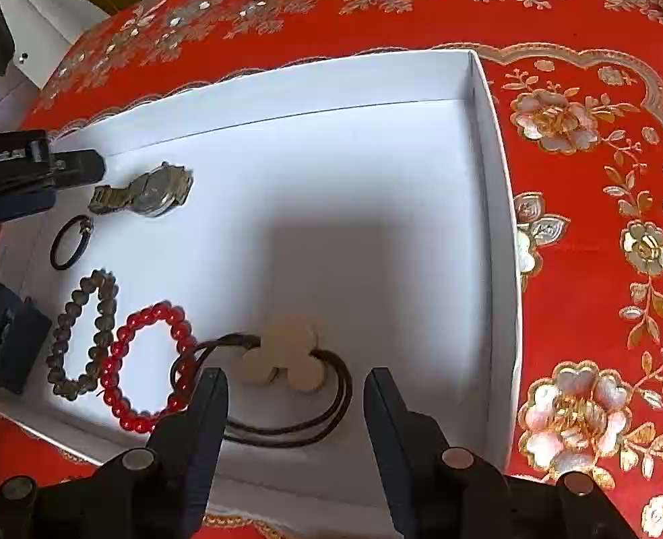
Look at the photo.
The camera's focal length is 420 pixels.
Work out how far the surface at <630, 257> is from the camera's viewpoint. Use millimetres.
149 mm.

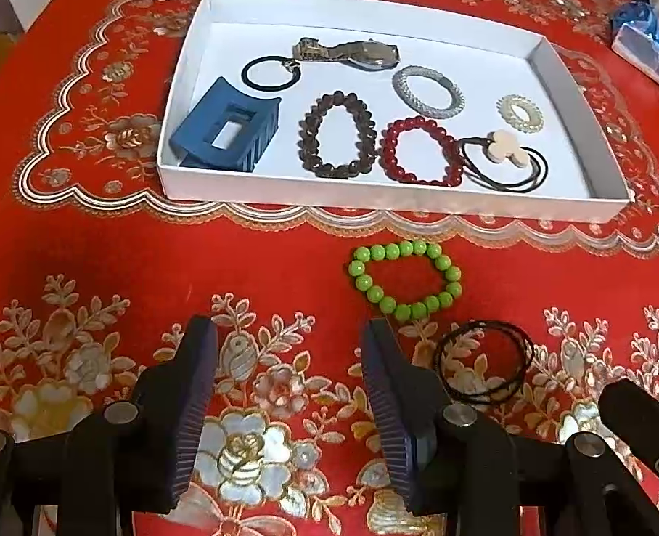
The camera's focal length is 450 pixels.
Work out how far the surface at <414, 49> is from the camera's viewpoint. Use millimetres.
368 mm.

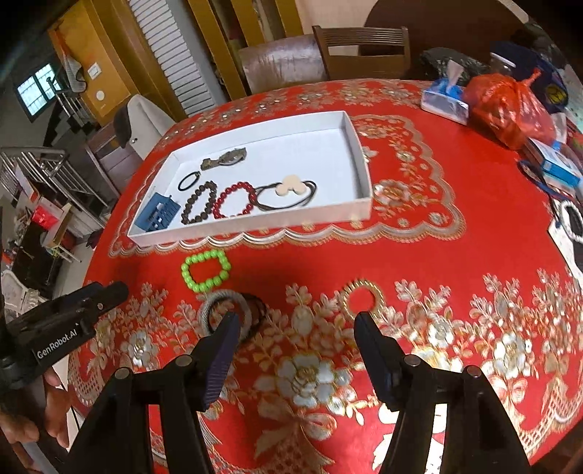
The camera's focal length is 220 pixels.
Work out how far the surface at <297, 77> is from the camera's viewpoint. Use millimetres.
740 mm.

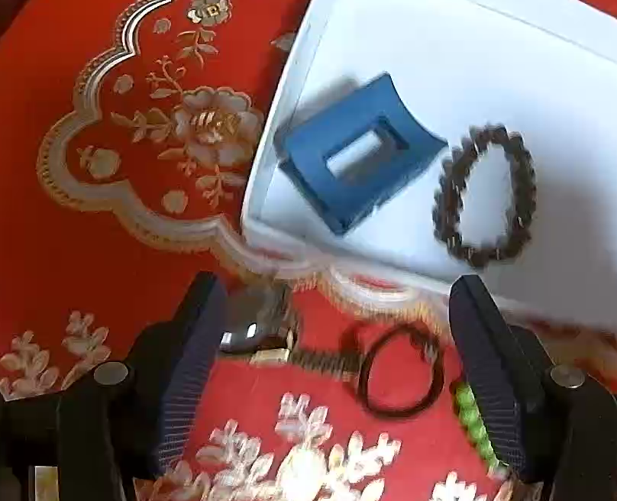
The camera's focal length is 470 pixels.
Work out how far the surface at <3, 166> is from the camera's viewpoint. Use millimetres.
211 mm.

